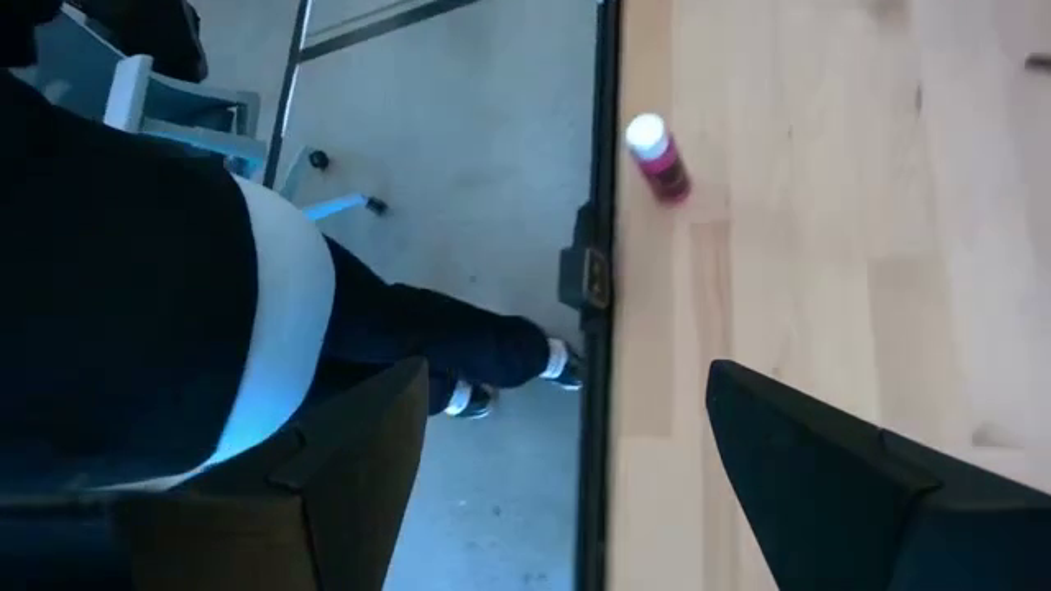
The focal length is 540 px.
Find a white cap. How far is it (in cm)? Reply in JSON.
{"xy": [647, 132], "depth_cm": 38.7}
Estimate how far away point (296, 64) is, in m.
2.27
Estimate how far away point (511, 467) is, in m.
1.37
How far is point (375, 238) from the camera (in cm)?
178.4
